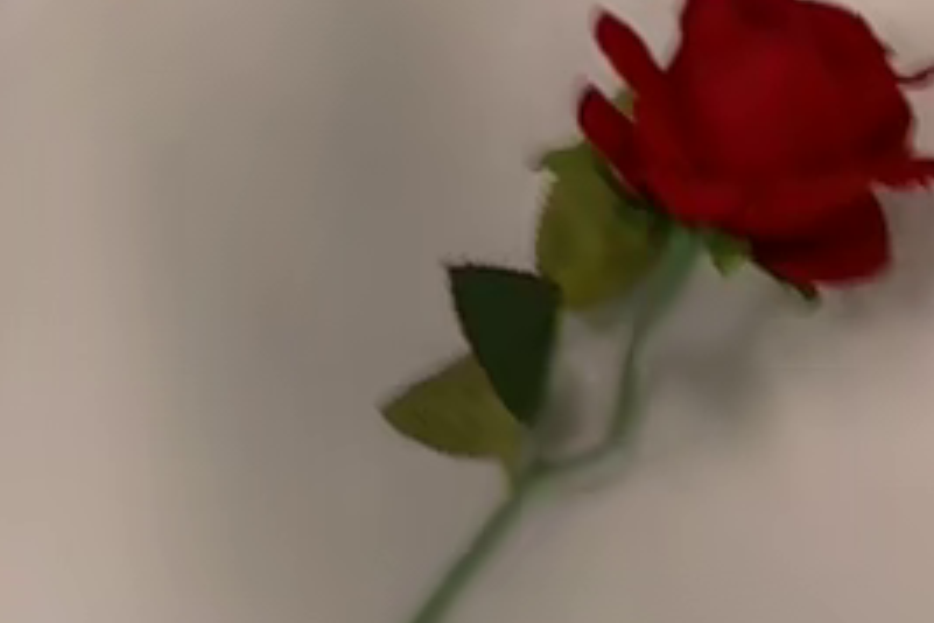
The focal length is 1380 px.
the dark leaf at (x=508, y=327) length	3cm
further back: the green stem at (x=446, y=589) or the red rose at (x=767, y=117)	The green stem
